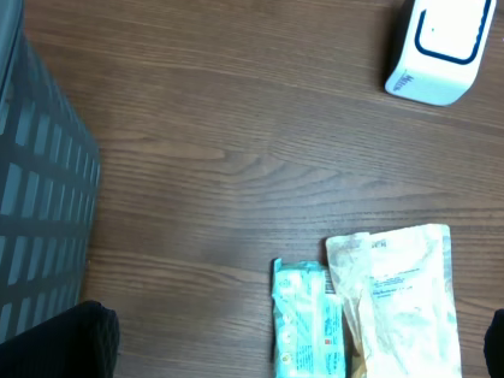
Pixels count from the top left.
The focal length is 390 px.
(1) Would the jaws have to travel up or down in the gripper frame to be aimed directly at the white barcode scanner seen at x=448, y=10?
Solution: You'd move up.
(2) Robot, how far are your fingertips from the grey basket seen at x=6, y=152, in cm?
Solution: About 17.1 centimeters.
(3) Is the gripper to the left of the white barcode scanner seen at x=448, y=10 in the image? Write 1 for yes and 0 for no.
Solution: 1
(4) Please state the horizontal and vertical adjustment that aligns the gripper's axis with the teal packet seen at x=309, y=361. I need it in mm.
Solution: You'd move 11 millimeters right and 251 millimeters down.
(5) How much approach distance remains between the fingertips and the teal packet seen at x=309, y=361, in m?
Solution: 0.199 meters.
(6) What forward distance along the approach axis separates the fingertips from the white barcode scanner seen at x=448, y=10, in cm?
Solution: Roughly 38.5 centimeters ahead of the tips.
